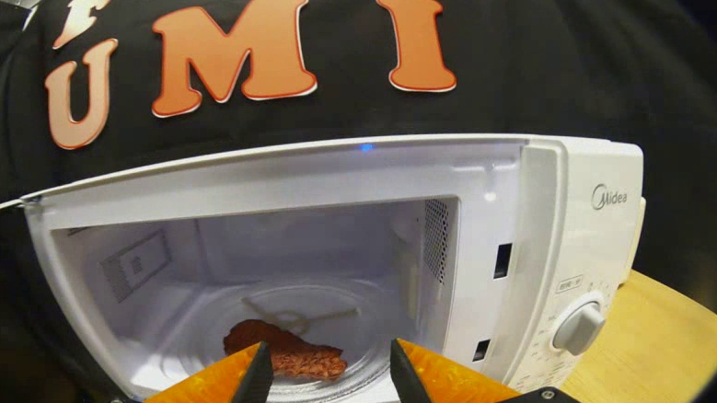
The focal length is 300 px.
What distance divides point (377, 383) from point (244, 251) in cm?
28.6

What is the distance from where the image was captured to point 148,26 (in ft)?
1.337

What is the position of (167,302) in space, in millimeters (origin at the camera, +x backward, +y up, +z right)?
(-286, -142, -237)

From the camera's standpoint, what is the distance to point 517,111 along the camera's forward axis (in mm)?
589

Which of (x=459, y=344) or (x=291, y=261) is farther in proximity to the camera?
(x=291, y=261)

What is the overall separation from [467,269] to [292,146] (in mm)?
120

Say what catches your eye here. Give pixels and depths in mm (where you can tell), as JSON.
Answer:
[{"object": "microwave", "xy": [334, 246]}, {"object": "glass plate", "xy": [362, 328]}, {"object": "food", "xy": [288, 356], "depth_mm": 229}]

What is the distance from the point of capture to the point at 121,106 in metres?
0.442

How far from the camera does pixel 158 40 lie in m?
0.426

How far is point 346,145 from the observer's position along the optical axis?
13.4 centimetres

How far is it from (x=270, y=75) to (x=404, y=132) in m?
0.296

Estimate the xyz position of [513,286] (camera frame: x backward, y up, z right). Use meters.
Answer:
(-0.147, -0.054, 0.092)

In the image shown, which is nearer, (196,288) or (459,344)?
(459,344)

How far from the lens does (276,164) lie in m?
0.132

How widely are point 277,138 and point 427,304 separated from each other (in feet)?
1.466

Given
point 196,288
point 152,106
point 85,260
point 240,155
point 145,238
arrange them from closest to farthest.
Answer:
point 240,155 → point 85,260 → point 145,238 → point 196,288 → point 152,106

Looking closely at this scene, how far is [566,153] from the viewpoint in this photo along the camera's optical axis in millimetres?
116

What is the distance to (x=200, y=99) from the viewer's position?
0.485 metres
